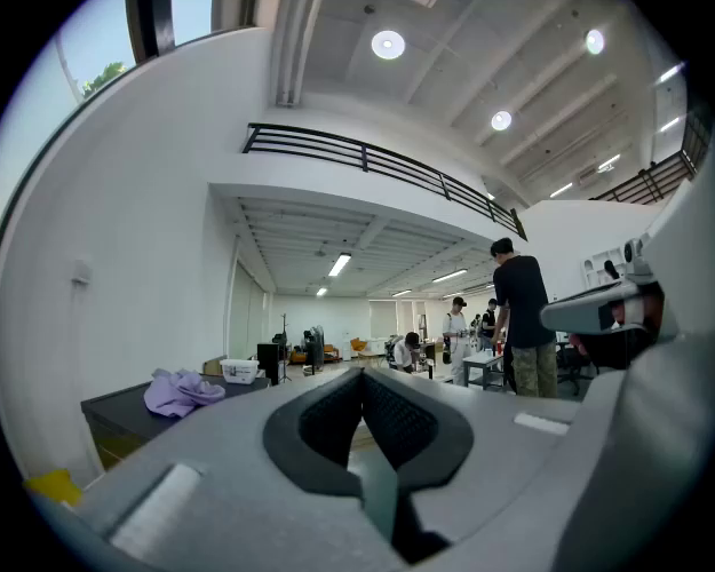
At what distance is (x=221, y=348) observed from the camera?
177.3cm

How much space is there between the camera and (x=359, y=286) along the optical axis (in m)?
5.777

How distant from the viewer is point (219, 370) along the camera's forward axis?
62.12 inches

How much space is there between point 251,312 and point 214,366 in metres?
2.473

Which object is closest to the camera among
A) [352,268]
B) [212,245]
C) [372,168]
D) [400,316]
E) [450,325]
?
[212,245]

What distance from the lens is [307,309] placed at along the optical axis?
559.5cm

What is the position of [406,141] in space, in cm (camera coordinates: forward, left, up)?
(258.0, -90.3, 267.5)

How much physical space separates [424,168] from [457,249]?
165.3cm

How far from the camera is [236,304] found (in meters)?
2.732

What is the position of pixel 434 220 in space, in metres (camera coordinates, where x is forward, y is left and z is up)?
(1.968, -0.949, 0.818)

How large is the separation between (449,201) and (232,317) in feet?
12.659

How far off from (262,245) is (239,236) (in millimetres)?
705

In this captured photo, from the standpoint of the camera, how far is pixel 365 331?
6038 mm

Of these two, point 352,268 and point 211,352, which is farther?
point 352,268

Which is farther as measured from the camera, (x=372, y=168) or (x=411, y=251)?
(x=411, y=251)

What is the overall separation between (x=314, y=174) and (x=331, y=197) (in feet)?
0.975

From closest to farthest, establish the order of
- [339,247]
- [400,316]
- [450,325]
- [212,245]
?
[212,245]
[450,325]
[339,247]
[400,316]

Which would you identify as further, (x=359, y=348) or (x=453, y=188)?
(x=359, y=348)

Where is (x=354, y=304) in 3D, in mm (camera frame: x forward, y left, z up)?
(6096, 123, -671)

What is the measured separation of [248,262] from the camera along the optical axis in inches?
120.73

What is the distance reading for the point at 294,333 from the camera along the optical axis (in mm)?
5381

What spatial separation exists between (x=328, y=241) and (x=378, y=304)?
133.35 inches

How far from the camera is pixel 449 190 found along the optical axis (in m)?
2.505
